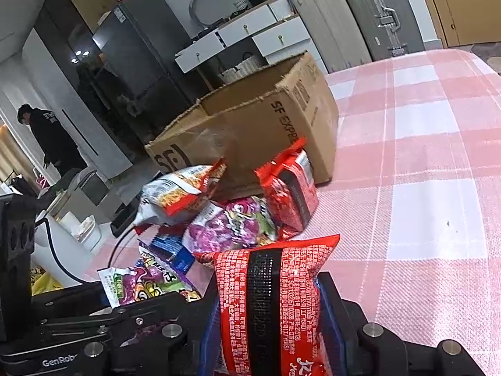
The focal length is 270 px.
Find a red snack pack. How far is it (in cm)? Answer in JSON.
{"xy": [286, 179], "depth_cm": 20.4}
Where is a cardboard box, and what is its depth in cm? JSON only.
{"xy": [252, 118], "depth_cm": 22.3}
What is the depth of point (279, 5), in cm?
128.3
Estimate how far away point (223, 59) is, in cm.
191.2
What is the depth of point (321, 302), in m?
0.099
